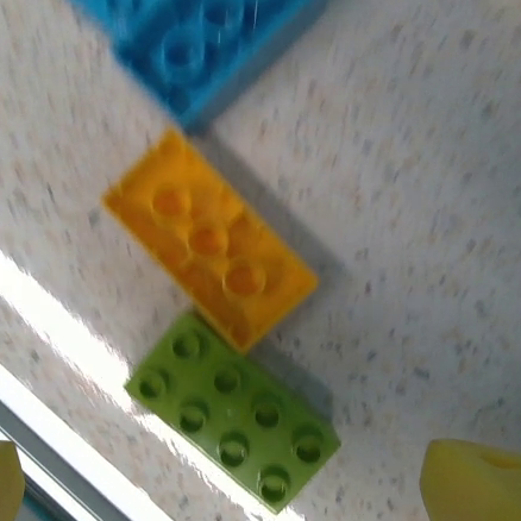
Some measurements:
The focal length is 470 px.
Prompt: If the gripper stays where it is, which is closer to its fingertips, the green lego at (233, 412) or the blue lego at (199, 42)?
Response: the green lego

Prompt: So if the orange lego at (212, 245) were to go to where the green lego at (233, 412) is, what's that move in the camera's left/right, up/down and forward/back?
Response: right 6 mm, down 50 mm, back 0 mm

